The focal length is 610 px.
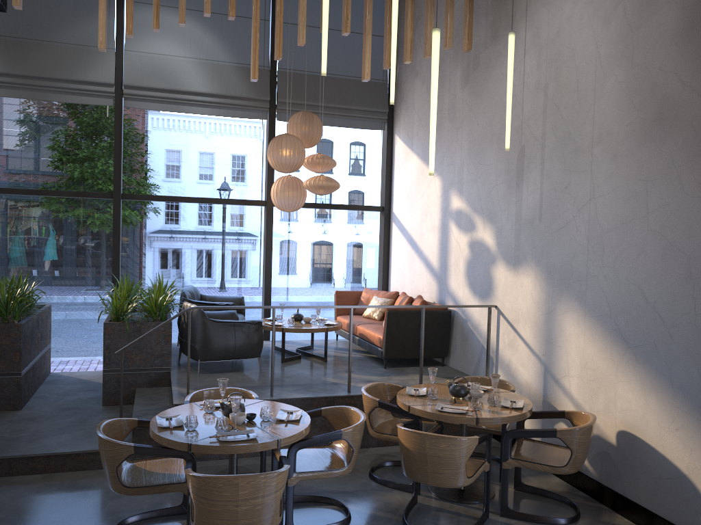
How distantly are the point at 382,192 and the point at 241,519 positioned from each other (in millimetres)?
6703

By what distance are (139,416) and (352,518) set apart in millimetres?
2294

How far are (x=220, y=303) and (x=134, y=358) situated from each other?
1.38 metres

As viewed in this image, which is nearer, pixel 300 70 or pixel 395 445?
pixel 395 445

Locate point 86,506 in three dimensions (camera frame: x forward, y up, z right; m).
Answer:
(4.50, -1.81, -1.96)

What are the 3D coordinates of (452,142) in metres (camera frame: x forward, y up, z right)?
(7.40, 1.46, 1.25)

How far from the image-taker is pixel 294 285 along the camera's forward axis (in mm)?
26429

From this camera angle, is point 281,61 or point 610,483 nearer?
point 610,483

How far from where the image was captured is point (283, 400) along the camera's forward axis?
567cm

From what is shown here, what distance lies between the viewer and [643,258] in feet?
14.7

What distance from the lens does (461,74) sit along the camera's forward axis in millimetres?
7213

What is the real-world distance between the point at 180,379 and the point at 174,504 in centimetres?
186

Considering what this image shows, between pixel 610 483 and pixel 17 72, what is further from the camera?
pixel 17 72

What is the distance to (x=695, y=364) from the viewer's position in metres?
4.02

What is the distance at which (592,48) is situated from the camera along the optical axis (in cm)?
503

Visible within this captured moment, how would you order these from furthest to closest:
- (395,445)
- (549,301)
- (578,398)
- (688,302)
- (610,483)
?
(395,445)
(549,301)
(578,398)
(610,483)
(688,302)

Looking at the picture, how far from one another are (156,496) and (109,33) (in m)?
6.13

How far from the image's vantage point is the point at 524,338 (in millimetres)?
5895

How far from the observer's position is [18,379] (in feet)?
20.4

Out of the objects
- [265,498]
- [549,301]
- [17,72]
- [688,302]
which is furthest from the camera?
[17,72]

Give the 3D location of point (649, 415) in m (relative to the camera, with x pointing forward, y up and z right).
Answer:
(4.38, -1.10, 2.16)

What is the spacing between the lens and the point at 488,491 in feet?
14.7

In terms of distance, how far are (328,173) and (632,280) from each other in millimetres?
22664
